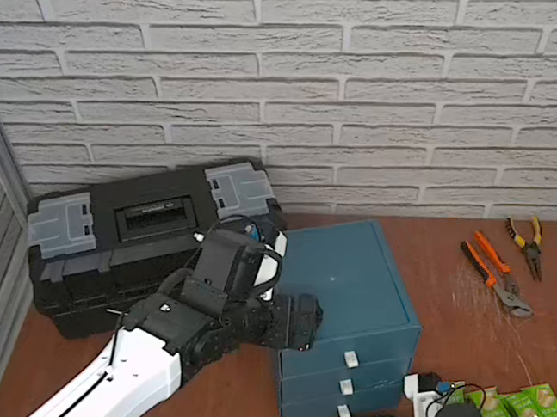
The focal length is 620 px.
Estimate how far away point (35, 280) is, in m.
0.931
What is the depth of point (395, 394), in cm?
89.7
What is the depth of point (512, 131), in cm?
111.8
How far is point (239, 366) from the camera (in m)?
1.030
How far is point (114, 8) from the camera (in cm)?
94.2
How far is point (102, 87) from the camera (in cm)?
104.7
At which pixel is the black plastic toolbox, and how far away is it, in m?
(95, 255), 0.942 m
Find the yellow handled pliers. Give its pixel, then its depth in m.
(533, 257), 1.170 m
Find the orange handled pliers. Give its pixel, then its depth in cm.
(496, 272), 114.9 cm
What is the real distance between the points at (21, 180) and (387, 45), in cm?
71.4
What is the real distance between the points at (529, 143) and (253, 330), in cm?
70.8
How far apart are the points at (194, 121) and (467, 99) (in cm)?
47.4
